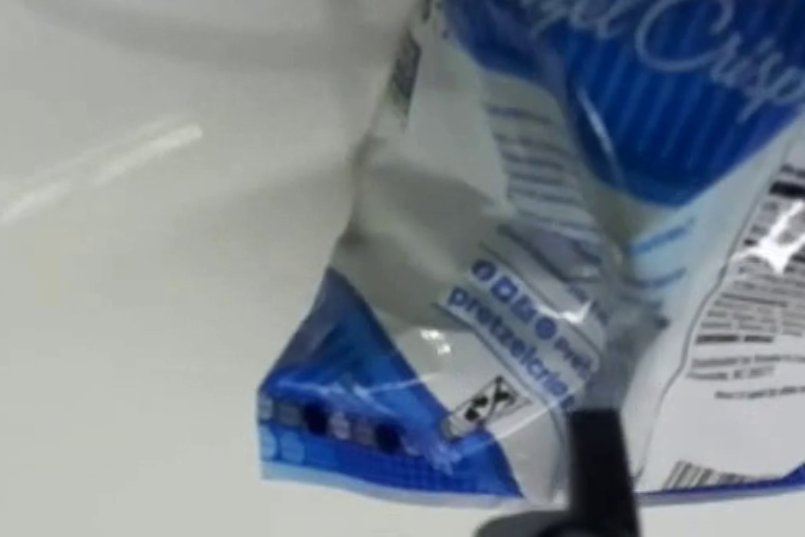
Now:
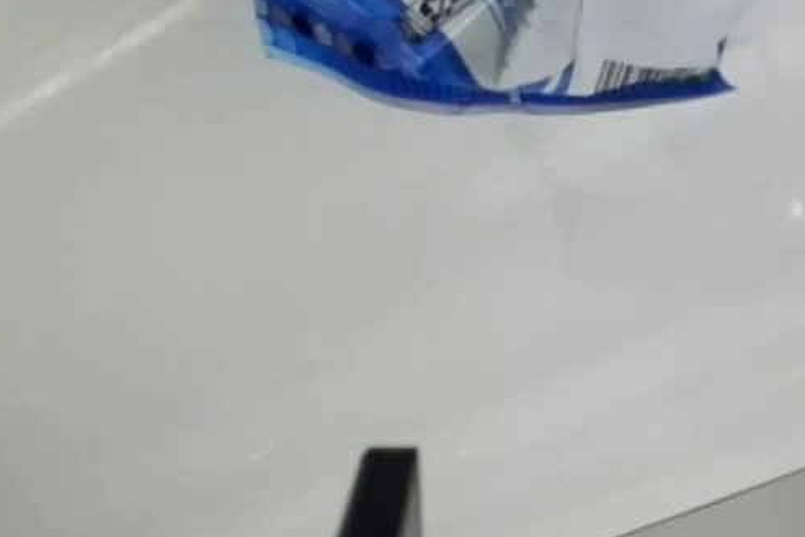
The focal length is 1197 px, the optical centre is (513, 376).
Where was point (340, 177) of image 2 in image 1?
[339, 508]
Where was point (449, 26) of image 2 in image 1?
[498, 426]
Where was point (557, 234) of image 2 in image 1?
out of view
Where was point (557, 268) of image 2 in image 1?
out of view
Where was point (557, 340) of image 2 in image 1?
out of view
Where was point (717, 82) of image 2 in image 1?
out of view
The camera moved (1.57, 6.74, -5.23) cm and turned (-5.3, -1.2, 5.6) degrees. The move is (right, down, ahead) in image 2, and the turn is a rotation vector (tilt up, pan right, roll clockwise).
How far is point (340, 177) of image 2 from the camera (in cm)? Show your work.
In image 1: (339, 508)
Lens distortion: small
Without the rotation = (339, 508) rotated by (5.3, 1.2, -5.6) degrees = (374, 412)
Disparity in y = 412 - 177 = 235 px
Pixels from centre = 412 - 376 = 36 px
Depth = (focal length · move down - pixels from centre · move ahead) / disparity = (1197 · 6.74 - 36 · (-5.23)) / 235 = (8067.78 - (-188.28)) / 235 = 8256.06 / 235 = 35.1 cm
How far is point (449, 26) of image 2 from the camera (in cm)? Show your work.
In image 1: (498, 426)
Lens distortion: small
Without the rotation = (498, 426) rotated by (5.3, 1.2, -5.6) degrees = (523, 315)
Disparity in y = 315 - 26 = 289 px
Pixels from centre = 315 - 376 = -61 px
Depth = (focal length · move down - pixels from centre · move ahead) / disparity = (1197 · 6.74 - (-61) · (-5.23)) / 289 = (8067.78 - 319.03) / 289 = 7748.75 / 289 = 26.8 cm
